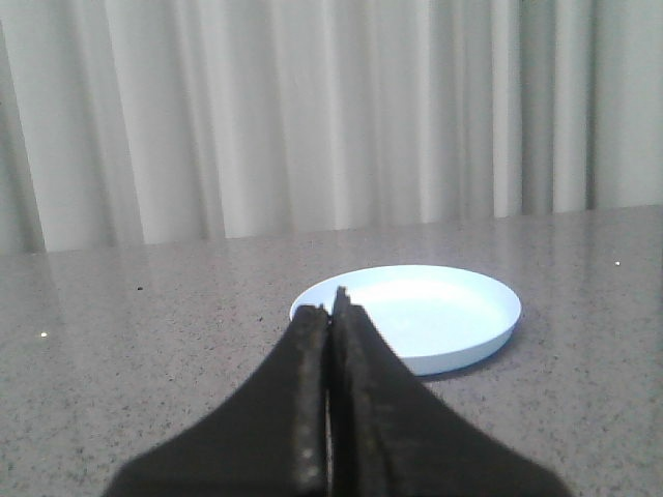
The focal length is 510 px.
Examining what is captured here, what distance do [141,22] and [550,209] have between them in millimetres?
656

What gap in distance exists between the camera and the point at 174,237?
79.0 cm

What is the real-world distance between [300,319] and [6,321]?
52.3 centimetres

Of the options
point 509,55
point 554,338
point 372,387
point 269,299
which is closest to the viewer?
point 372,387

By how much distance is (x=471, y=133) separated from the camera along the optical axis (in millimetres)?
745

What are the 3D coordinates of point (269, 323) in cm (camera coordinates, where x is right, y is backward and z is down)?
(-5.6, -45.1, 8.7)

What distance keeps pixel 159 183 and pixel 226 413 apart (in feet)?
2.439

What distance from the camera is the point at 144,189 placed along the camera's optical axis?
76.5 cm

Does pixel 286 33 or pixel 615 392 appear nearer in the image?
pixel 615 392

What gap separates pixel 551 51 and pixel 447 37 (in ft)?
0.493

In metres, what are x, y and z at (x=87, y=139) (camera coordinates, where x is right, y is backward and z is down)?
(-0.367, -0.768, -0.129)

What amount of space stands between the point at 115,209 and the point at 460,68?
563 mm

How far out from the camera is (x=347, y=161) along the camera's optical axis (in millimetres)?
748

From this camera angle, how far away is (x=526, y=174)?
76.7 cm

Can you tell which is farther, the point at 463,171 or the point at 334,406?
the point at 463,171

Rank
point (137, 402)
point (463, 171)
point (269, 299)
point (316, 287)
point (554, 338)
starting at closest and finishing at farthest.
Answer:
1. point (137, 402)
2. point (554, 338)
3. point (316, 287)
4. point (269, 299)
5. point (463, 171)

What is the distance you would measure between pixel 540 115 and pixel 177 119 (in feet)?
1.745

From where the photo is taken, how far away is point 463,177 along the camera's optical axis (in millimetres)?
768

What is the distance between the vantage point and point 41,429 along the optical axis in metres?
0.324

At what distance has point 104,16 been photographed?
2.346 ft

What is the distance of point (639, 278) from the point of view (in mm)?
478

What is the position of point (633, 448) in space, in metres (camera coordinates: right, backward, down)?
(0.153, -0.259, 0.113)

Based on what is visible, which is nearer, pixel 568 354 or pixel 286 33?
pixel 568 354
